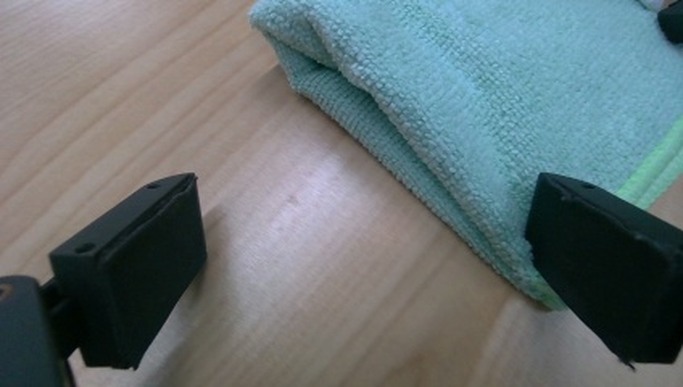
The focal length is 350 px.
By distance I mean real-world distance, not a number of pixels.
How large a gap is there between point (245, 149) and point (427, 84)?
58 mm

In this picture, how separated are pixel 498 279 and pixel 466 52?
64 mm

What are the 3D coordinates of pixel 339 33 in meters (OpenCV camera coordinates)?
(-0.001, -0.039, 0.085)

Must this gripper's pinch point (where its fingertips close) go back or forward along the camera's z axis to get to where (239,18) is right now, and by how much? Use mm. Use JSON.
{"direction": "forward", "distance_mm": 18}

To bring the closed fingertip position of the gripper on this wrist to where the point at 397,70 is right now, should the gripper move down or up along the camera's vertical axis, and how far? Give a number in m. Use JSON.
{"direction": "up", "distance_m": 0.033}

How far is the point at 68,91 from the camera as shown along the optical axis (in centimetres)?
11.4

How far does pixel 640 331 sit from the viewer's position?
0.199 feet

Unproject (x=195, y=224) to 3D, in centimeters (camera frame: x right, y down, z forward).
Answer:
(-3.5, 0.7, 8.3)

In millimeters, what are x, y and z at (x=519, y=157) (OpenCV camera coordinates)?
(47, -10, 93)

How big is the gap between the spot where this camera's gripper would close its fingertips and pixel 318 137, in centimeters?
2.6

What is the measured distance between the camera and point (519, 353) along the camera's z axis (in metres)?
0.09

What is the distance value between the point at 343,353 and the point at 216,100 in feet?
0.29

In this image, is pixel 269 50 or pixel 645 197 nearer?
pixel 645 197

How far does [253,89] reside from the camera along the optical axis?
118 mm

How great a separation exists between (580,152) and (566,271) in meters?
0.04

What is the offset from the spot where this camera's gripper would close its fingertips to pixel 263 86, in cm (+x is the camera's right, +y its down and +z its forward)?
(-3.7, -3.9, 0.7)

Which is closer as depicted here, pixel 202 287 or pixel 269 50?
pixel 202 287

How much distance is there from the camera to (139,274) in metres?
0.06

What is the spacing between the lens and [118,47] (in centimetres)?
12.2

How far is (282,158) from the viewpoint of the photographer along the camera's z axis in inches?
4.29

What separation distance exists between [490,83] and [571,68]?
3.1cm

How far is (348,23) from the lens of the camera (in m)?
0.09

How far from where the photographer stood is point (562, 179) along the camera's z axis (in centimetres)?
8.1

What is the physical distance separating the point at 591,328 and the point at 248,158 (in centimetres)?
9.6
